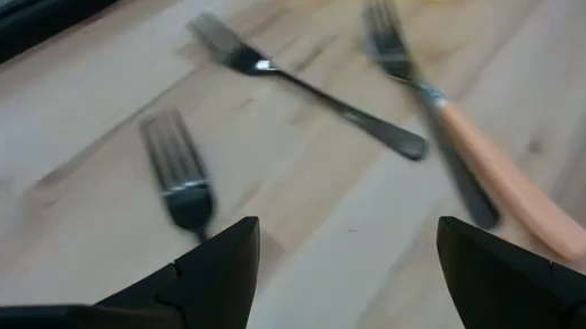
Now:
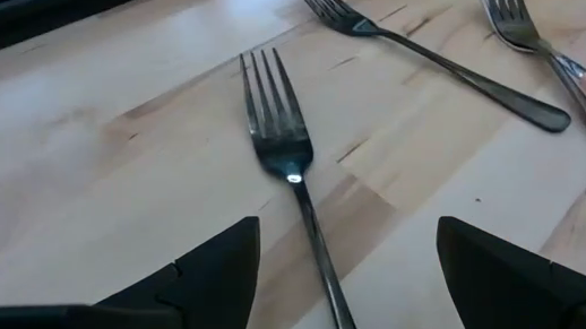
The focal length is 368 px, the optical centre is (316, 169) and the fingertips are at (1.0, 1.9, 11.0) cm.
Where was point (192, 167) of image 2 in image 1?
[110, 229]
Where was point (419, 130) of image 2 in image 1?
[306, 170]
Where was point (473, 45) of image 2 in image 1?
[357, 75]
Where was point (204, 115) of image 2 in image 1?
[116, 175]
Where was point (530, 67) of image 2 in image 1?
[403, 95]
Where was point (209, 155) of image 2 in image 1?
[124, 215]
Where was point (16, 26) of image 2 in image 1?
out of view
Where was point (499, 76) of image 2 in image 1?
[376, 106]
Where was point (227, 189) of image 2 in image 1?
[142, 246]
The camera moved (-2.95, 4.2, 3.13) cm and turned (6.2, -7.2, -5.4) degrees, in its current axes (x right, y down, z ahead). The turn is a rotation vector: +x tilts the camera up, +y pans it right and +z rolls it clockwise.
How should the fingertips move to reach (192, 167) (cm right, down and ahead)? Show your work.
Match in image 1: (110, 229)
Lens distortion: small
Without the rotation = (110, 229) rotated by (-6.2, 7.2, 5.4) degrees = (157, 249)
Disparity in y = 249 - 167 = 82 px
Pixels from centre = 249 - 169 = 80 px
Depth = (focal length × move down - pixels from centre × move ahead) / disparity = (368 × 4.2 - 80 × 3.13) / 82 = (1545.6 - 250.4) / 82 = 1295.2 / 82 = 15.8 cm
Right of the camera = (x - centre x) × depth / focal length = (192 - 316) × 15.8 / 368 = -5.3 cm
Down from the camera = (y - centre y) × depth / focal length = (167 - 169) × 15.8 / 368 = -0.1 cm
Offset = (right, down, depth) - fingertips = (-5.3, -0.1, 15.8) - (1.0, 1.9, 11.0) = (-6.3, -2.0, 4.8) cm
Between the fingers? no
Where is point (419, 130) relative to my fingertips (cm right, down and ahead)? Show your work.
Match in image 1: (306, 170)
Lens distortion: small
Without the rotation = (306, 170) rotated by (-6.2, 7.2, 5.4) degrees = (350, 211)
Disparity in y = 211 - 130 = 81 px
Pixels from centre = 211 - 169 = 42 px
Depth = (focal length × move down - pixels from centre × move ahead) / disparity = (368 × 4.2 - 42 × 3.13) / 81 = (1545.6 - 131.46) / 81 = 1414.14 / 81 = 17.5 cm
Right of the camera = (x - centre x) × depth / focal length = (419 - 316) × 17.5 / 368 = 4.9 cm
Down from the camera = (y - centre y) × depth / focal length = (130 - 169) × 17.5 / 368 = -1.9 cm
Offset = (right, down, depth) - fingertips = (4.9, -1.9, 17.5) - (1.0, 1.9, 11.0) = (3.9, -3.8, 6.5) cm
Between the fingers? no
